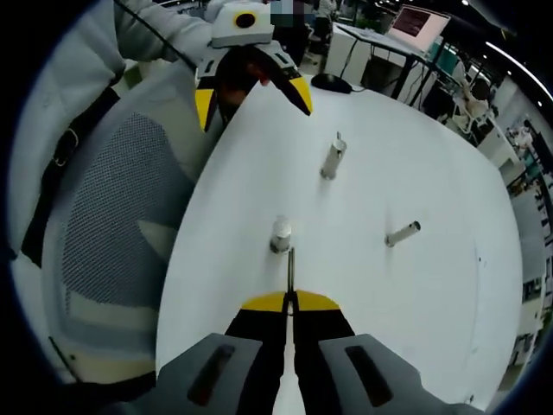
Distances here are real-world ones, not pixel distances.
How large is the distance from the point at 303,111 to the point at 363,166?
0.15 metres

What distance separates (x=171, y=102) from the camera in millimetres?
205

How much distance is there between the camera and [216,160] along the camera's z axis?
0.27 m

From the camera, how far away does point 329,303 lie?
3.49 inches

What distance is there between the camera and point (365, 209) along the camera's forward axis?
0.25 m

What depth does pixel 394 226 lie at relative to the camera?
24.0 centimetres

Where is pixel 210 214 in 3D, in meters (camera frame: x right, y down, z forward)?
(-0.098, 0.004, 0.230)

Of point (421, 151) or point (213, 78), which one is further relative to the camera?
point (421, 151)

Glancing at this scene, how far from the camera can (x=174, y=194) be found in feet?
0.83

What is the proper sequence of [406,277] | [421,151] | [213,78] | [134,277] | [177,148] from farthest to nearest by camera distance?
[421,151] → [177,148] → [406,277] → [134,277] → [213,78]

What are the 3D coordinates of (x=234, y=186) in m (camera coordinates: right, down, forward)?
(-0.070, -0.035, 0.250)

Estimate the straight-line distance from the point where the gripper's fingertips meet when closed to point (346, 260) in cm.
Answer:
11.6

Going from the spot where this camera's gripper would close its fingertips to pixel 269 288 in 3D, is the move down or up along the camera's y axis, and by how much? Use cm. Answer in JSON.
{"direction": "down", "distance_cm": 2.6}

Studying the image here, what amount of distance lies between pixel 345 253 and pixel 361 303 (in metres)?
0.07

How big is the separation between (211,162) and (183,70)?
6.84 inches

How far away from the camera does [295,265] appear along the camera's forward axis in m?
0.21

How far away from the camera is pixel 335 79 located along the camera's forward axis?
367mm

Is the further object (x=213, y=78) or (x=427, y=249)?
(x=427, y=249)

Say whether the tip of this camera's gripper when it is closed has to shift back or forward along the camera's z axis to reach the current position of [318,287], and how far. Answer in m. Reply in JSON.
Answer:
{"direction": "forward", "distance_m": 0.075}

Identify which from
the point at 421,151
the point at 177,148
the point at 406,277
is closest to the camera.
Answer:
the point at 406,277

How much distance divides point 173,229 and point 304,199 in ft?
0.69

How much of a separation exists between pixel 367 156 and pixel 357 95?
23.8cm

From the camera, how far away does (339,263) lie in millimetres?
214

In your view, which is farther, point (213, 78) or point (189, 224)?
point (189, 224)

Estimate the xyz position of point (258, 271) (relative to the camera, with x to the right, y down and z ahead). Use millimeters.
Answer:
(-30, 71, 205)

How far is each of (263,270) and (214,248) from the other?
0.215 feet

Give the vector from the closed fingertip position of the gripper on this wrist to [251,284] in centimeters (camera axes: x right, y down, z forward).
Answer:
(-4.3, 2.2, 7.3)
